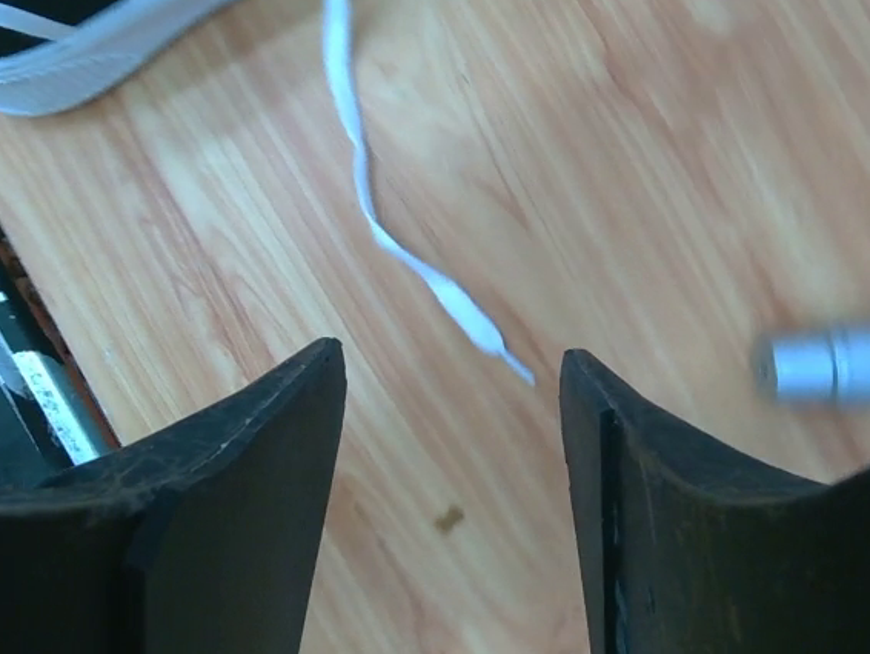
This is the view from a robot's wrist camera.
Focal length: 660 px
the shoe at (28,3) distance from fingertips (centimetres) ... 18.6
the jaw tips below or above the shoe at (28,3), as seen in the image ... below
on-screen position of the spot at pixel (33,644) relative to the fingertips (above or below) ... below
